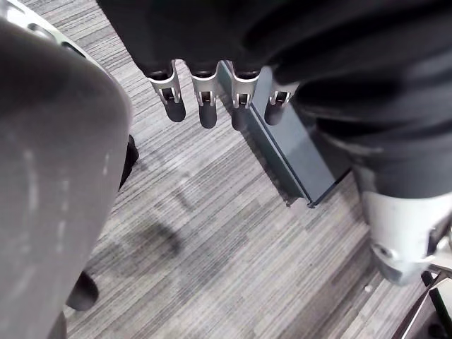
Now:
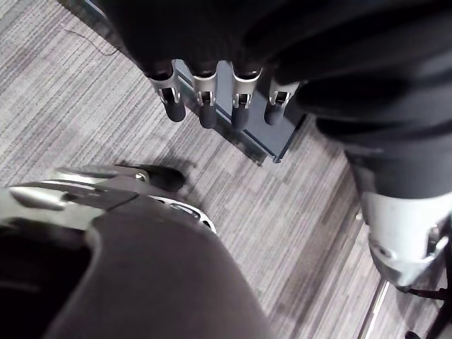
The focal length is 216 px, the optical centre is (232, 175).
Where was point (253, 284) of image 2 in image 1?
[248, 323]
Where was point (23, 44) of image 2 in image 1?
hidden
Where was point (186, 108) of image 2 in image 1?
[241, 135]
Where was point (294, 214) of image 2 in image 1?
[308, 265]
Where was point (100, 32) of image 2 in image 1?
hidden
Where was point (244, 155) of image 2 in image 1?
[277, 191]
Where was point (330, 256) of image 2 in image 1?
[331, 321]
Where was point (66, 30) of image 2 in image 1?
hidden
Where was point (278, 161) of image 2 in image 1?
[312, 207]
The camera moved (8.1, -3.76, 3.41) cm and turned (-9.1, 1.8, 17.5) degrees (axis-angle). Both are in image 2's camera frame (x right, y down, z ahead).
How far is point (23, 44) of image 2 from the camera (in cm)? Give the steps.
In image 1: hidden, so can't triangulate
Depth ≈ 46.6 cm
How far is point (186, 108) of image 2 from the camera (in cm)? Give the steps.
In image 1: (241, 135)
Lens distortion: small
With the camera's turn undone = (241, 135) rotated by (9.1, -1.8, -17.5) degrees = (216, 99)
Parallax in x = 216 − 186 = 30 px
Pixels from centre = 216 − 232 = -16 px
Depth = (focal length × move right − pixels from centre × move ahead) / parallax = (216 × 8.1 − (-16) × 3.41) / 30 = (1749.6 − (-54.56)) / 30 = 1804.16 / 30 = 60.1 cm
